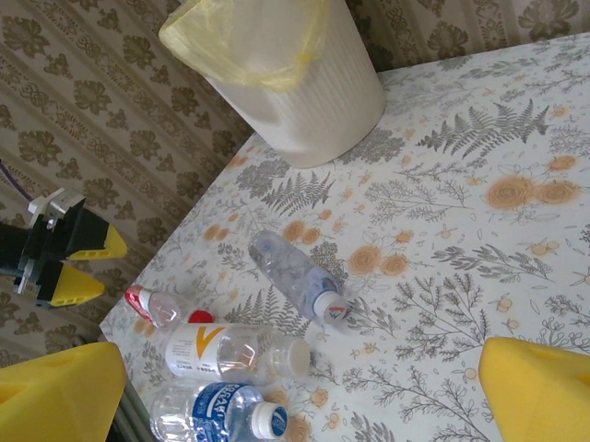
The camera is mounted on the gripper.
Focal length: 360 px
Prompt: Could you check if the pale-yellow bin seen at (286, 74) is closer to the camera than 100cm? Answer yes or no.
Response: Yes

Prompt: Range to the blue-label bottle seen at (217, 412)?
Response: 33.8cm

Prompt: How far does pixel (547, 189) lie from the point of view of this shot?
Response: 35.6cm

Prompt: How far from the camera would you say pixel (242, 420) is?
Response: 33.8cm

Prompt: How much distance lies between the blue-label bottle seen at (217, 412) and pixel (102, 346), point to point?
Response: 29.5cm

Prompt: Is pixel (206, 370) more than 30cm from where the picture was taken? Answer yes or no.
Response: Yes

